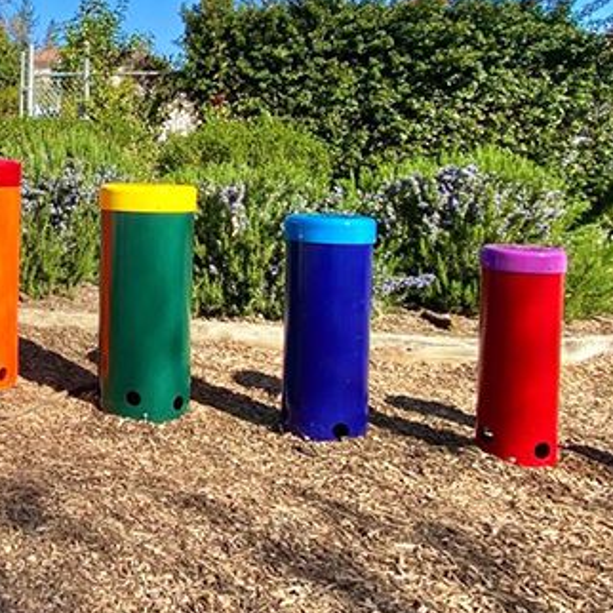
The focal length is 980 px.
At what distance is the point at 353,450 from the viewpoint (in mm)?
4120

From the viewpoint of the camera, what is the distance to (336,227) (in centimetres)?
414

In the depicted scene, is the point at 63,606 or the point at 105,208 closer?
the point at 63,606

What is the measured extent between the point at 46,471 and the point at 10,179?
177cm

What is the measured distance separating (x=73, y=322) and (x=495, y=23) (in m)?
6.64

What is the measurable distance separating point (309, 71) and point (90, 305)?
5.46 m

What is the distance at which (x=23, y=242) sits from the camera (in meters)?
7.14

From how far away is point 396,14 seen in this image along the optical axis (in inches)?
438

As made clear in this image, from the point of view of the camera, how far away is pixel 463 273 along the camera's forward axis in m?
6.90

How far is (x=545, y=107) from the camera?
10.9 meters

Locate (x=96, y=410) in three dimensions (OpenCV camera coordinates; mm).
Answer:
(-974, 480, 4624)

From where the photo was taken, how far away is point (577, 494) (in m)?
3.65

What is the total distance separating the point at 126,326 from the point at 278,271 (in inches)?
85.9

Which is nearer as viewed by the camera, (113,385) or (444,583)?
(444,583)

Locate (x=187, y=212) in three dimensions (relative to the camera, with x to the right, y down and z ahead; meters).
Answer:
(-0.54, -0.43, 4.49)

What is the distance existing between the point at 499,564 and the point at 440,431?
145 centimetres

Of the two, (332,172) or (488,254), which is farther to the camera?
(332,172)

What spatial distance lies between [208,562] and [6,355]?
7.63 ft

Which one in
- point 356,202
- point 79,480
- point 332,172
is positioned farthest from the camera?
point 332,172

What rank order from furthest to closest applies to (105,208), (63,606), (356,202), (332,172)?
(332,172)
(356,202)
(105,208)
(63,606)

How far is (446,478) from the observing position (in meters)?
3.78

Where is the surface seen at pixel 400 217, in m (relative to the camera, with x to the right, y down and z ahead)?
(0.69, -0.65, 7.16)

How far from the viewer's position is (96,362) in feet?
18.3
